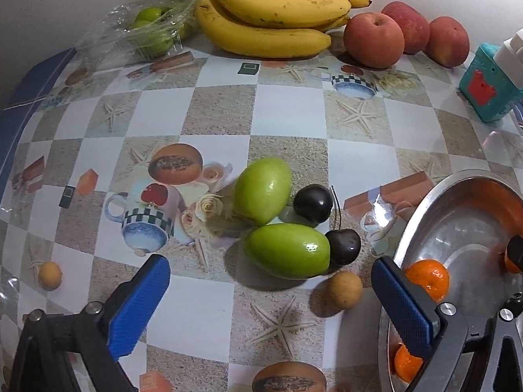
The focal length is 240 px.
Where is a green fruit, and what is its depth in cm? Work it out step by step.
Position in the image: (291, 252)
Edge pixels: (245, 251), (329, 251)
Apparent size = 329 − 245 = 84 px
Actual size ≈ 5.4 cm
Distance from the camera = focal length × actual size / apparent size = 240 × 5.4 / 84 = 15.4 cm
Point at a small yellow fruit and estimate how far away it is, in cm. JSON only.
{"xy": [344, 287], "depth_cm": 14.1}
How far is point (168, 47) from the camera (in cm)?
26.1
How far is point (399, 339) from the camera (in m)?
0.135
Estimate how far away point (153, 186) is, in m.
0.197
